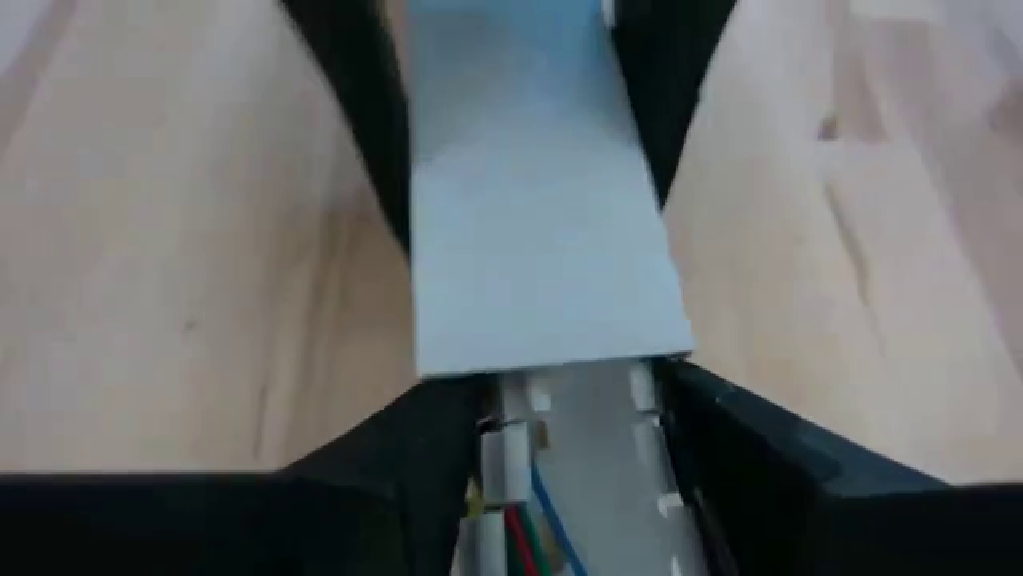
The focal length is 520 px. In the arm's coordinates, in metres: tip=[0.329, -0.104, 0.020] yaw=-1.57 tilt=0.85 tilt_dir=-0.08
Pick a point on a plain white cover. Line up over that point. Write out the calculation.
Plain white cover: pixel (545, 277)
Spot straight below the gripper: (563, 384)
Error right in the image ≈ -0.008 m
Error up in the image ≈ 0.006 m
Image right, in the arm's axes = (cos(yaw), sin(yaw)) = (cos(-1.57), sin(-1.57)) = (0.001, -1.000)
Image up, in the arm's axes = (-sin(yaw), cos(yaw)) = (1.000, 0.001)
Move = error right × image right + error up × image up = -0.008 × (0.001, -1.000) + 0.006 × (1.000, 0.001) = (0.006, 0.008) m
Target = tip + move = (0.329, -0.104) + (0.006, 0.008) = (0.335, -0.096) m
Distance to move = √(0.006² + 0.008²) = 0.010 m
Lined up before the move (within 0.02 m)? 0.010 < 0.02, so yes
